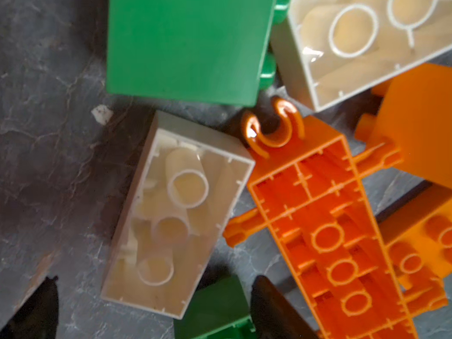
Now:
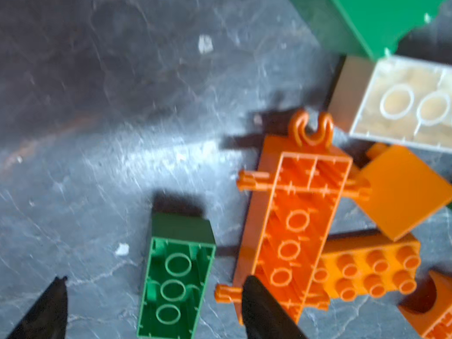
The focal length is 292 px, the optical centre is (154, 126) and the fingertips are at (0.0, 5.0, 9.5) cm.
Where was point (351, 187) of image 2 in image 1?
[368, 161]
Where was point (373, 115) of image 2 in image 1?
[335, 64]
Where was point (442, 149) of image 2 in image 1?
out of view
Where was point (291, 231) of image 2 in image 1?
[327, 252]
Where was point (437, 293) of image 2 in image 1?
out of view
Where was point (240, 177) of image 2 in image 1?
[225, 235]
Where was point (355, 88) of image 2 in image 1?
[289, 53]
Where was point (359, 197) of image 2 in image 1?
[388, 165]
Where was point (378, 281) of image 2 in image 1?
out of view
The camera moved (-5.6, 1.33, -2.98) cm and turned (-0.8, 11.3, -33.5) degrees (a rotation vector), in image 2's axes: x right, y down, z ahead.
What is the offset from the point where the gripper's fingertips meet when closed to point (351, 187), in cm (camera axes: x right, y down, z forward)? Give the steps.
In image 1: (368, 161)
Lens distortion: small
Corrected for the turn = (368, 161) rotated by (0.8, -11.3, 33.5) degrees = (246, 239)
Disparity in x = 246 - 351 = -105 px
Pixels from centre = 246 - 154 = 92 px
Depth = (focal length · move right - pixels from centre · move ahead) / disparity = (292 · (-5.6) - 92 · (-2.98)) / (-105) = (-1635.2 - (-274.16)) / (-105) = -1361.04 / (-105) = 13.0 cm
Right of the camera ≈ 8.8 cm
Down from the camera ≈ 2.5 cm
Offset = (right, down, depth) - fingertips = (8.8, 2.5, 13.0) - (0.0, 5.0, 9.5) = (8.8, -2.5, 3.5) cm
Would closing now pinch that exact spot? no
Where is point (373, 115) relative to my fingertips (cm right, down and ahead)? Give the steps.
In image 1: (335, 64)
Lens distortion: small
Corrected for the turn = (335, 64) rotated by (0.8, -11.3, 33.5) degrees = (270, 151)
Disparity in x = 270 - 373 = -103 px
Pixels from centre = 270 - 154 = 116 px
Depth = (focal length · move right - pixels from centre · move ahead) / disparity = (292 · (-5.6) - 116 · (-2.98)) / (-103) = (-1635.2 - (-345.68)) / (-103) = -1289.52 / (-103) = 12.5 cm
Right of the camera = (x - centre x) · depth / focal length = (373 - 154) · 12.5 / 292 = 9.4 cm
Down from the camera = (y - centre y) · depth / focal length = (115 - 126) · 12.5 / 292 = -0.5 cm
Offset = (right, down, depth) - fingertips = (9.4, -0.5, 12.5) - (0.0, 5.0, 9.5) = (9.4, -5.5, 3.0) cm
Would closing now pinch that exact spot? no
